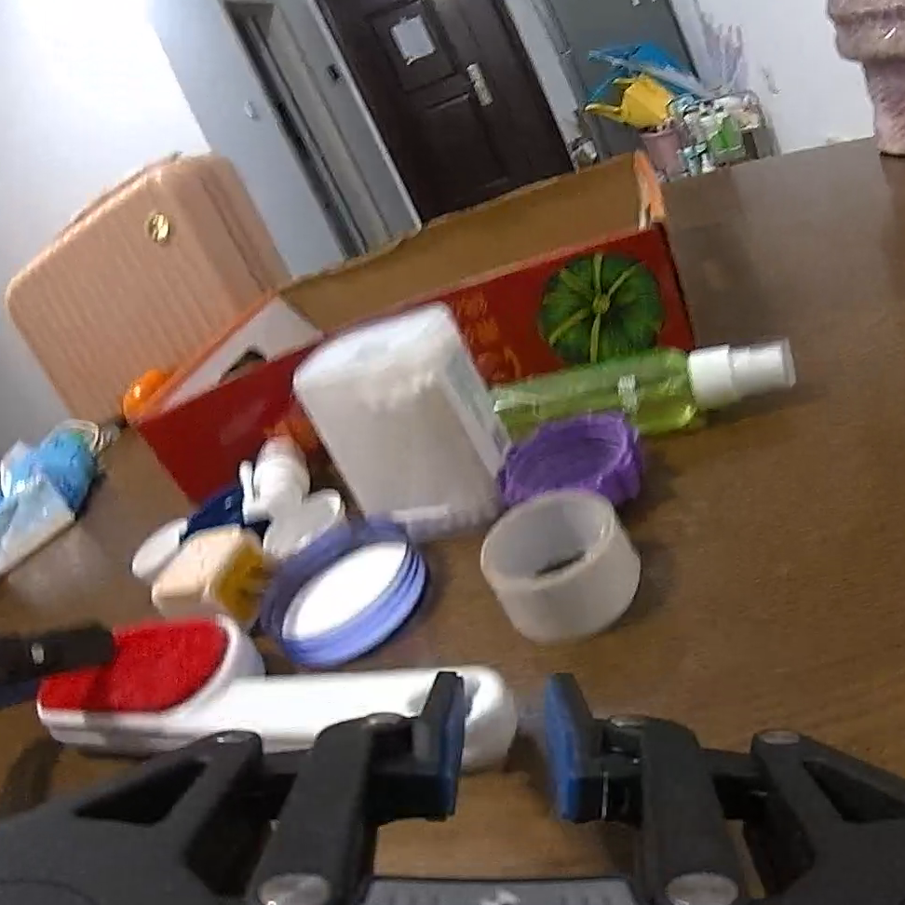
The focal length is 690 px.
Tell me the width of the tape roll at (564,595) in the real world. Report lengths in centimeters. 4.2 centimeters
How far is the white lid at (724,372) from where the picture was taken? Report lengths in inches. 9.8 inches
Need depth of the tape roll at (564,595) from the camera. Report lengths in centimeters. 19.4 centimeters
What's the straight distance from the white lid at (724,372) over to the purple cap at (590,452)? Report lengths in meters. 0.062 meters
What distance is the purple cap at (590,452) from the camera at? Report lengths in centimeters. 24.8 centimeters
